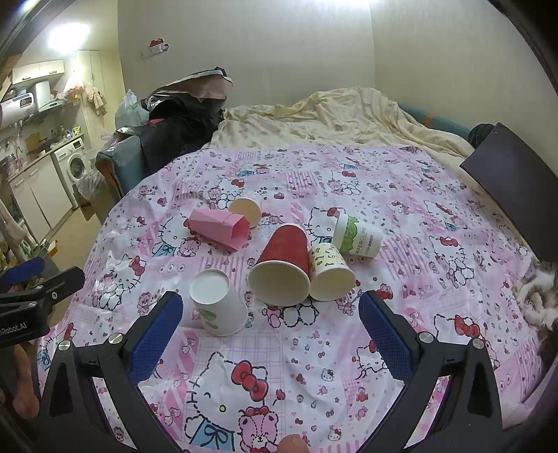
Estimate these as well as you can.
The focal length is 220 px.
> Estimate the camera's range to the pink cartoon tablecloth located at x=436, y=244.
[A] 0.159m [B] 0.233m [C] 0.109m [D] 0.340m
D
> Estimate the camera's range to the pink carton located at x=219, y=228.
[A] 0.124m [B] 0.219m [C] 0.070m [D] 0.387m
D
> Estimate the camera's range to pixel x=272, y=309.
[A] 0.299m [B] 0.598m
A
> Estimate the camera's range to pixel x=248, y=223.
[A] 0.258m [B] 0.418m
B
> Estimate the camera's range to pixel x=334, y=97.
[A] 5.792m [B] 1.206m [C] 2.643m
B
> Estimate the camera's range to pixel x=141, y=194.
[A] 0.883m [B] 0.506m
B
